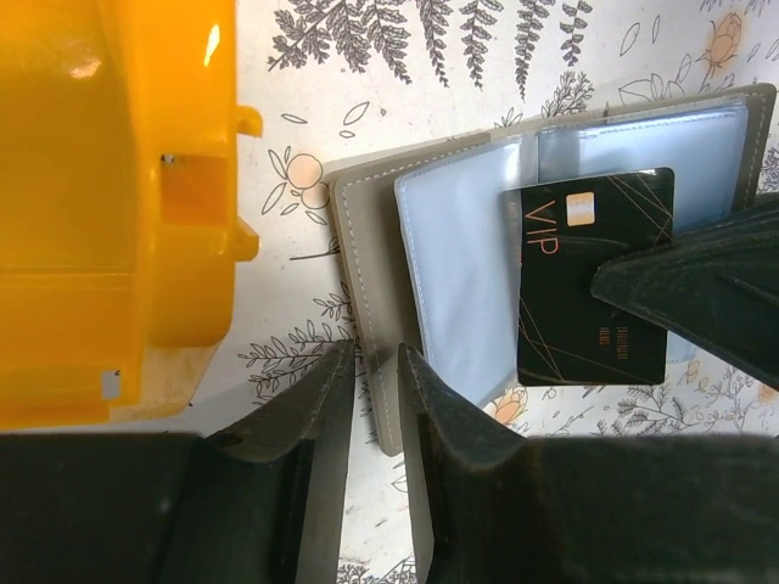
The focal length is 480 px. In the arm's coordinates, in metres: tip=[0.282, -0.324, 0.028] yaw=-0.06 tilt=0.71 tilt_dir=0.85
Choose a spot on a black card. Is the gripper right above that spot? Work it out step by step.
Black card: pixel (582, 222)
Spot straight below the gripper: (359, 340)
Error right in the image ≈ 0.075 m
Error up in the image ≈ 0.038 m
Image right, in the arm's axes = (cos(yaw), sin(yaw)) = (cos(-0.06), sin(-0.06)) = (0.998, -0.060)
Image up, in the arm's axes = (-sin(yaw), cos(yaw)) = (0.060, 0.998)
Move = error right × image right + error up × image up = 0.075 × (0.998, -0.060) + 0.038 × (0.060, 0.998) = (0.077, 0.033) m
Target = tip + move = (0.282, -0.324) + (0.077, 0.033) = (0.359, -0.291) m
Length of the move = √(0.077² + 0.033²) = 0.084 m
Lined up (within 0.02 m)? 0.084 ≥ 0.02, so no
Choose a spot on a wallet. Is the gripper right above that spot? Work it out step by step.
Wallet: pixel (433, 274)
Spot straight below the gripper: (359, 340)
Error right in the image ≈ 0.021 m
Error up in the image ≈ 0.023 m
Image right, in the arm's axes = (cos(yaw), sin(yaw)) = (cos(-0.06), sin(-0.06)) = (0.998, -0.060)
Image up, in the arm's axes = (-sin(yaw), cos(yaw)) = (0.060, 0.998)
Move = error right × image right + error up × image up = 0.021 × (0.998, -0.060) + 0.023 × (0.060, 0.998) = (0.022, 0.022) m
Target = tip + move = (0.282, -0.324) + (0.022, 0.022) = (0.304, -0.302) m
Length of the move = √(0.022² + 0.022²) = 0.031 m
Lined up (within 0.02 m)? 0.031 ≥ 0.02, so no
